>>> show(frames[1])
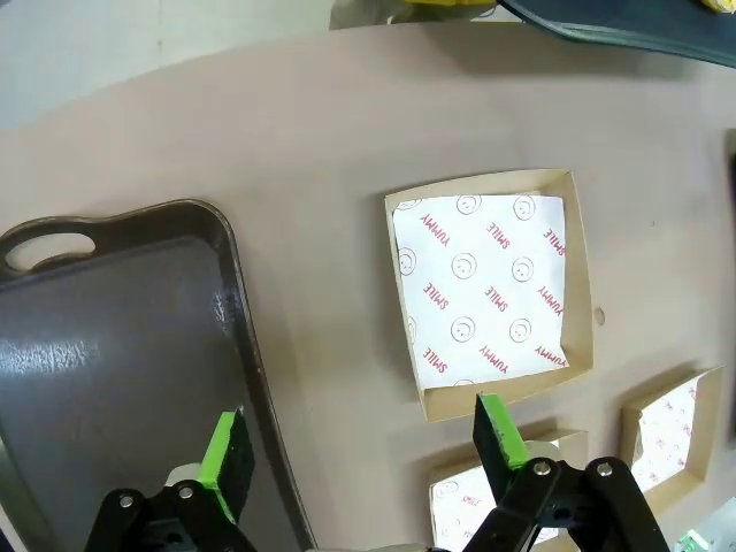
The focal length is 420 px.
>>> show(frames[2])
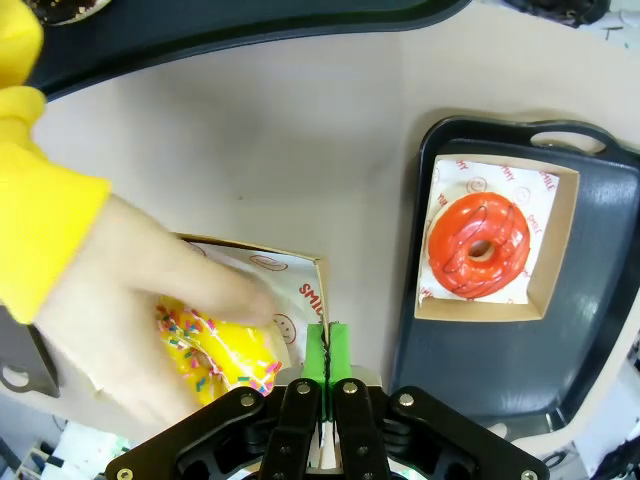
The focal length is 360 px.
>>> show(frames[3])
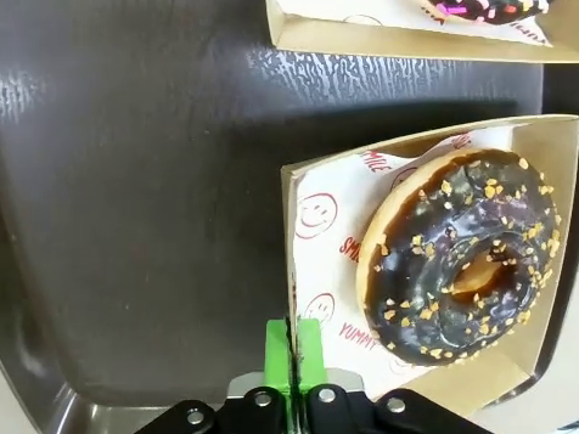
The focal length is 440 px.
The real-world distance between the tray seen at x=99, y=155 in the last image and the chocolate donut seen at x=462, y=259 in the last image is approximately 14.5 centimetres.
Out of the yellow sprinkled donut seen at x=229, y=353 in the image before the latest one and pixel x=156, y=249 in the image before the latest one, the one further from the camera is the yellow sprinkled donut seen at x=229, y=353 in the image before the latest one.
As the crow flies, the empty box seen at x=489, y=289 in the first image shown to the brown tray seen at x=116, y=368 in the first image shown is 26.7 centimetres.
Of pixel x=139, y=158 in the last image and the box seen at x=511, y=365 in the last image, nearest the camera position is pixel x=139, y=158 in the last image.
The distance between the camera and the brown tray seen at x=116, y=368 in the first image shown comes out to 25.0 centimetres.
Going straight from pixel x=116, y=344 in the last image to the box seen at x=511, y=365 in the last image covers 20.2 centimetres.
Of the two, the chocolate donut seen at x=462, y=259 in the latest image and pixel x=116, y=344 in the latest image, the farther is pixel x=116, y=344 in the latest image.
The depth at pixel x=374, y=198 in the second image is 30.7 centimetres.
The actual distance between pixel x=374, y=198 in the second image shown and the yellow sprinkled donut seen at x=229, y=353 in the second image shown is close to 18.8 centimetres.
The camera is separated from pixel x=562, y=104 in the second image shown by 25.7 centimetres.
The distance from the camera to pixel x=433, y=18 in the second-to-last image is 23.3 centimetres.
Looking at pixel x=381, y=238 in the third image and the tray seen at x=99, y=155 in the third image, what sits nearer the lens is pixel x=381, y=238 in the third image.
